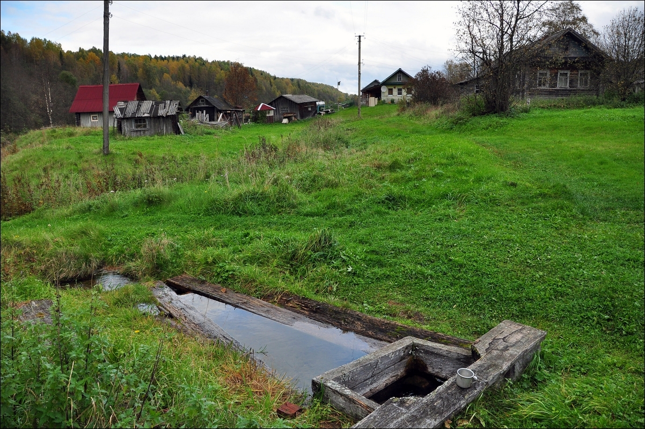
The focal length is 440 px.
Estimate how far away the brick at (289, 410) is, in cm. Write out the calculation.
Edge pixels: (280, 405), (300, 412)
True size ≈ 16.7 cm
Size in pixels = √((300 − 280)² + (412 − 405)²) = 21 px
Depth = focal length × true size ÷ size in pixels = 440 × 16.7 ÷ 21 = 349.9 cm
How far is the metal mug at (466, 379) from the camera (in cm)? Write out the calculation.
Edge pixels: (456, 378), (477, 378)
True size ≈ 16.3 cm
Size in pixels = 477 − 456 = 21 px
Depth = focal length × true size ÷ size in pixels = 440 × 16.3 ÷ 21 = 341.5 cm
